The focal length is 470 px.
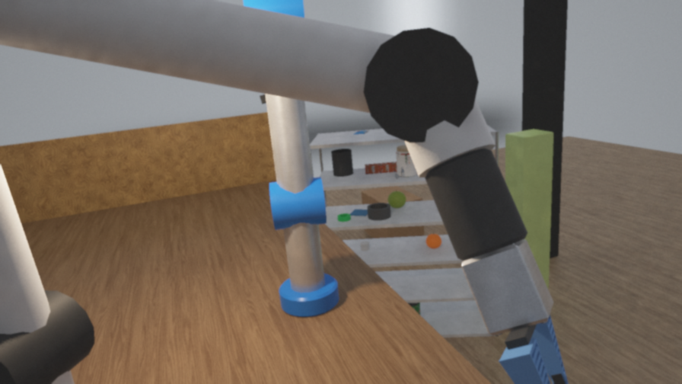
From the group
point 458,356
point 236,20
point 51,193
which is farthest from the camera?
point 51,193

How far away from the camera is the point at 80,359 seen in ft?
1.54

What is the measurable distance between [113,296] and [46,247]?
0.45 meters

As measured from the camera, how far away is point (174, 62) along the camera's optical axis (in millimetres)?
353

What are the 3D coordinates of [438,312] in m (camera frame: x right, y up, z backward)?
(0.467, -0.577, -2.282)

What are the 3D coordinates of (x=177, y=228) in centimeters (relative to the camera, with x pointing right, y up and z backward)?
(-43.7, -9.9, -126.7)

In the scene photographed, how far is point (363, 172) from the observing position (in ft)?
7.00

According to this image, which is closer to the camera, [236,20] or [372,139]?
[236,20]

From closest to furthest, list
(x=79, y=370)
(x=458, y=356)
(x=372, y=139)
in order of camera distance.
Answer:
(x=458, y=356)
(x=79, y=370)
(x=372, y=139)

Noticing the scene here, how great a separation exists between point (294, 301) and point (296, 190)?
0.593ft

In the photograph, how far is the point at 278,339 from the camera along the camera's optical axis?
0.72 meters

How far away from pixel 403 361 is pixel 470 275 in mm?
342

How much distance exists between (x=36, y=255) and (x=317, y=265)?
0.82 meters

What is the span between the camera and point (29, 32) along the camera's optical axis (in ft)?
1.13

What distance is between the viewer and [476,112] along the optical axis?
0.35 meters

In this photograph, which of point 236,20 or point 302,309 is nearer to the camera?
point 236,20

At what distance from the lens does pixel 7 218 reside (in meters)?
0.40

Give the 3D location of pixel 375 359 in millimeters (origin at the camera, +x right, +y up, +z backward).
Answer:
(48, -229, -650)

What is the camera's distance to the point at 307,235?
75.5 cm

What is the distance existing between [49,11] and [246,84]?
14.5 centimetres

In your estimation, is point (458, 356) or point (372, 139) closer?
point (458, 356)

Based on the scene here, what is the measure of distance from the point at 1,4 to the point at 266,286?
2.121ft

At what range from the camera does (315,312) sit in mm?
768
